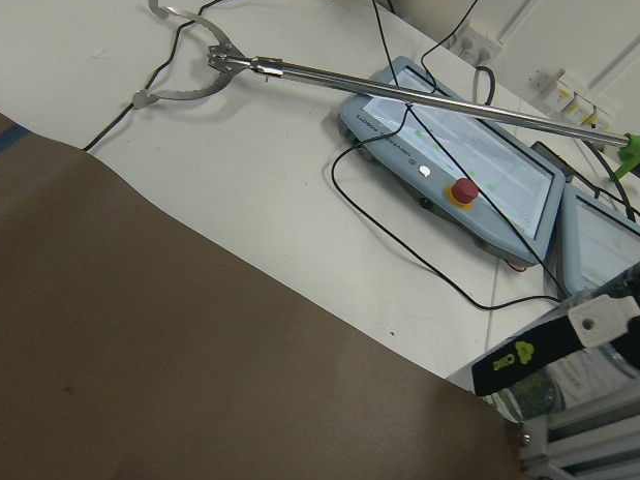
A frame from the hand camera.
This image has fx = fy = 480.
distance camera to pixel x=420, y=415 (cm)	29.5
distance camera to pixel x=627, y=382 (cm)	26.2
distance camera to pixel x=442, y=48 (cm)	84.7
